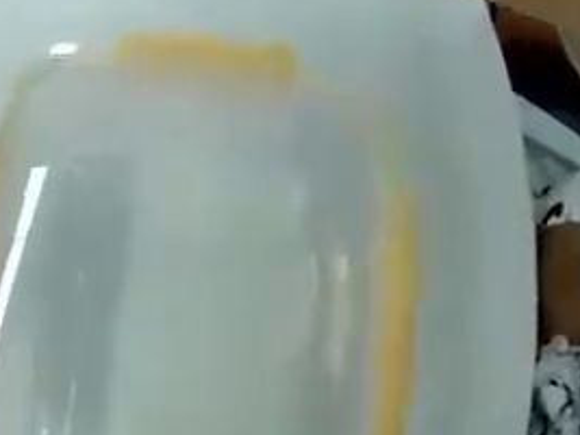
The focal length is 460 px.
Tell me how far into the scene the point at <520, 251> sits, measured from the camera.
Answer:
254mm
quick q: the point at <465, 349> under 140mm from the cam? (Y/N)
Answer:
N
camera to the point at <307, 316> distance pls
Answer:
209mm
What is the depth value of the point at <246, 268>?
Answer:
207mm
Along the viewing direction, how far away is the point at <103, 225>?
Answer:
196mm
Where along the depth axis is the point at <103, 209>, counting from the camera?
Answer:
198mm
